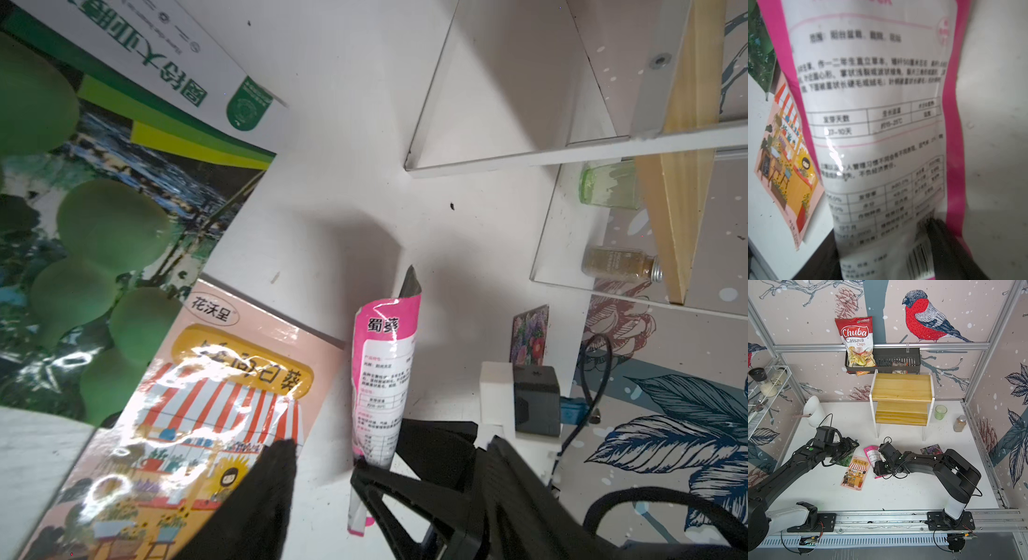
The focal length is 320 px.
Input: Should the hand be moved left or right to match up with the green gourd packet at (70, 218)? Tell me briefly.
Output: Left, that's it.
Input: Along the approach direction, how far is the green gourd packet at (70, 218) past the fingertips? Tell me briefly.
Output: 65 mm ahead.
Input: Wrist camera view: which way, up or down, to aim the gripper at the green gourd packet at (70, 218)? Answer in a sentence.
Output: The gripper should go up.
